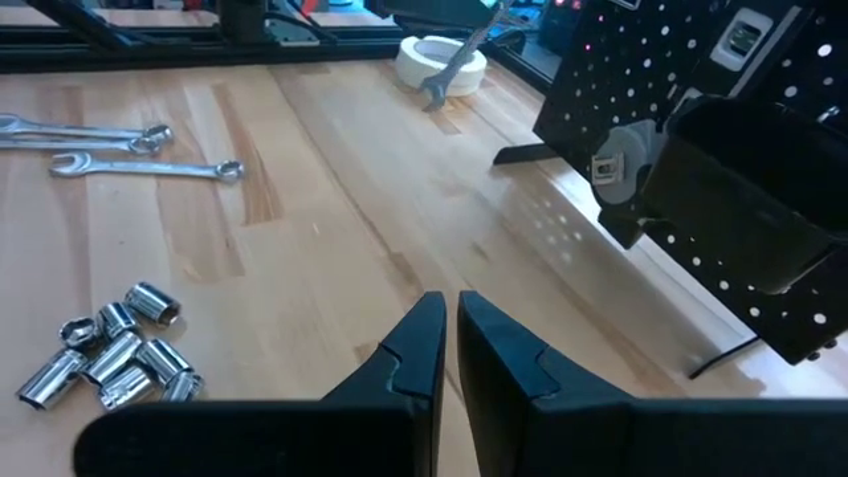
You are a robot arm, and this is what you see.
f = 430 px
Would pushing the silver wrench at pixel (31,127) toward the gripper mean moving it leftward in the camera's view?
No

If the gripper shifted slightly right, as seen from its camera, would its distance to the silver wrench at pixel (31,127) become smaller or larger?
Larger

